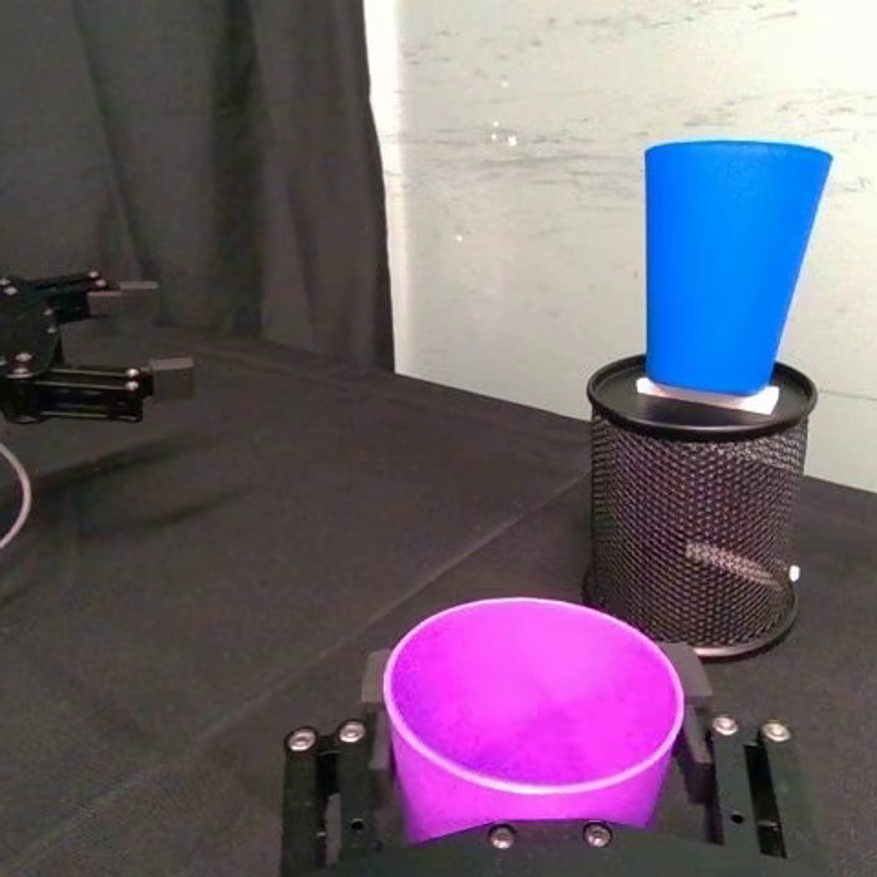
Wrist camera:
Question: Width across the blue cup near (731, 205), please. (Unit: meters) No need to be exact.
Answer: approximately 0.05 meters

